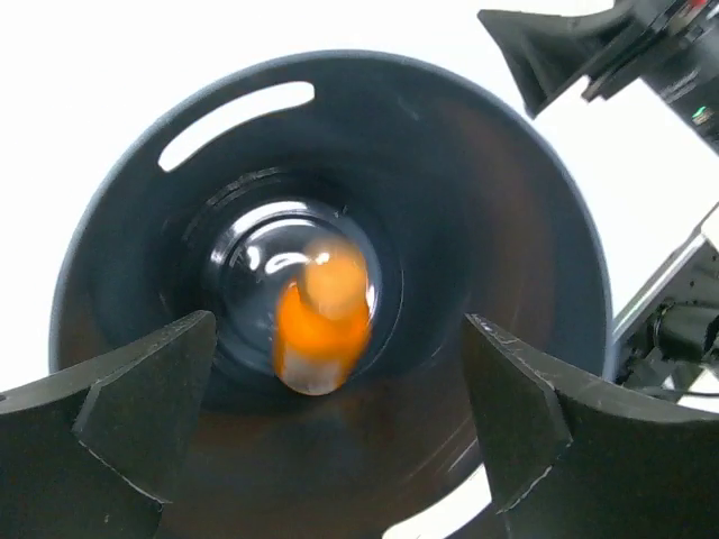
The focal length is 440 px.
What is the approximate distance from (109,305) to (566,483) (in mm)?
152

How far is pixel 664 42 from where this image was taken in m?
0.217

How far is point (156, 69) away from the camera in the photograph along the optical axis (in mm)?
345

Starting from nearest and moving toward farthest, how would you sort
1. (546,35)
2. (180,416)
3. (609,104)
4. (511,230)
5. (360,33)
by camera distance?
(180,416)
(511,230)
(546,35)
(360,33)
(609,104)

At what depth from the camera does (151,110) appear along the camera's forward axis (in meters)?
0.346

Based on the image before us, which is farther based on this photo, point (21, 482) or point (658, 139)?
point (658, 139)

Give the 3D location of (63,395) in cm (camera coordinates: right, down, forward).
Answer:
(-5.1, 2.2, 7.8)

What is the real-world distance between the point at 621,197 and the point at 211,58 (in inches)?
16.32

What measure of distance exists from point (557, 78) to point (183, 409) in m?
0.273

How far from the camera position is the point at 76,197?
337mm

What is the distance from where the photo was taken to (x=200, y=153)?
171mm

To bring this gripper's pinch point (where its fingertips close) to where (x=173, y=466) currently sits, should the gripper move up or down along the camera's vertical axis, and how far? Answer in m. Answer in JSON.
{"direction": "down", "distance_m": 0.035}

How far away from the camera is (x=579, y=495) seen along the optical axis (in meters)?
0.072

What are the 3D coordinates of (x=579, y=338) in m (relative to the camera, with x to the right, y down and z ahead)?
(0.092, 0.026, 0.177)

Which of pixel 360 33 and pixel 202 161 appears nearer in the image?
pixel 202 161

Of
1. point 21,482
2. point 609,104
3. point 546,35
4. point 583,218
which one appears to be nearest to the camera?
point 21,482

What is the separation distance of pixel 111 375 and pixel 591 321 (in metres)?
0.165

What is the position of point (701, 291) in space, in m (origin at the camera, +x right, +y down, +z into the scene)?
(0.373, 0.019, 0.464)

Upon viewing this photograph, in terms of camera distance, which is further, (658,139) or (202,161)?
(658,139)

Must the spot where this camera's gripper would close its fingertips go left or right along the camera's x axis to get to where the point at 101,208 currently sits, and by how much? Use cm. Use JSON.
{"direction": "left", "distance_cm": 6.8}

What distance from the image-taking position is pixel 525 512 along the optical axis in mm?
94

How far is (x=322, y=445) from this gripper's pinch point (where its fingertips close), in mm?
111

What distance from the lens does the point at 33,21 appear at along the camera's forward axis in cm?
32.4

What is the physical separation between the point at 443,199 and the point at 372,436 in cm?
12.8

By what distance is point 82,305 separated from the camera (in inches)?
5.50

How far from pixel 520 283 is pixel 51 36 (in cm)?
37.5

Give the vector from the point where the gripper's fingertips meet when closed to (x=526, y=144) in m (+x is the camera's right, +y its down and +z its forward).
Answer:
(0.069, -0.064, 0.011)
